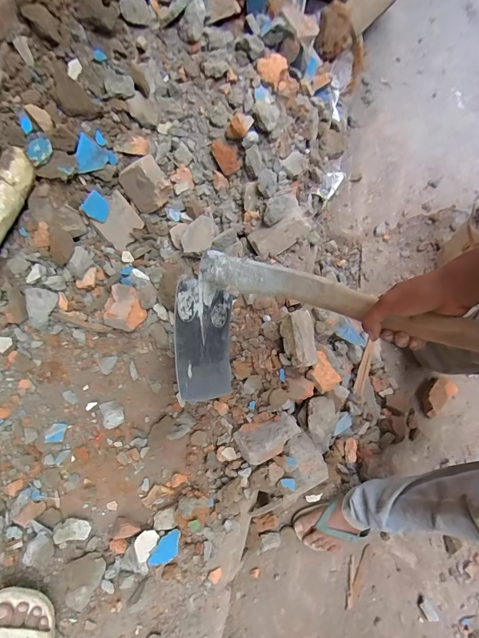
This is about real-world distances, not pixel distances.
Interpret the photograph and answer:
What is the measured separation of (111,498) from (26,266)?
0.582m

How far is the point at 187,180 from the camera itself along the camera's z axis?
37.57 inches

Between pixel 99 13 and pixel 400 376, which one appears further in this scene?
pixel 400 376

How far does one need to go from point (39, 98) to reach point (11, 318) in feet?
1.558

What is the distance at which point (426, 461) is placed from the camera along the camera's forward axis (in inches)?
34.48

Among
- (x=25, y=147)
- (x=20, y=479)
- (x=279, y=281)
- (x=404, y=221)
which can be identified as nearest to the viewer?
(x=279, y=281)

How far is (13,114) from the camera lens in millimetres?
781

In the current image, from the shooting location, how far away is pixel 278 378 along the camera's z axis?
73.7cm

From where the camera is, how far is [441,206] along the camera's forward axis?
1.337 meters

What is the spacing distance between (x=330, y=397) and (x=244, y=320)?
27.7 centimetres

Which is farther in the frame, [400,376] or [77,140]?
[400,376]

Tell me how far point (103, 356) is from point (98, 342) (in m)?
0.041

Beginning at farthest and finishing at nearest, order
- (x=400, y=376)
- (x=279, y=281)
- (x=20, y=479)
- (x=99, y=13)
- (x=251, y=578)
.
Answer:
(x=400, y=376) > (x=99, y=13) > (x=251, y=578) > (x=20, y=479) > (x=279, y=281)

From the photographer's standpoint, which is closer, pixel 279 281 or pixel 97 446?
pixel 279 281

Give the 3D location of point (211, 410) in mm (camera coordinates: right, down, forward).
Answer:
(-69, 233, 767)

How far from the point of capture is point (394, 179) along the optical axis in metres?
1.386

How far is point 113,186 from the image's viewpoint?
0.869 metres

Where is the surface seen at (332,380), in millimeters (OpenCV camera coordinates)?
(206, 150, 732)

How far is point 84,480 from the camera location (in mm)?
652

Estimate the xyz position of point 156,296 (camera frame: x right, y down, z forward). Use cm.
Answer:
(-21.4, -4.1, 85.1)

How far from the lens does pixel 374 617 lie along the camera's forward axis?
667mm

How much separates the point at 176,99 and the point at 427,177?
0.967 meters

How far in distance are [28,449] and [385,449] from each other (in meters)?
0.894
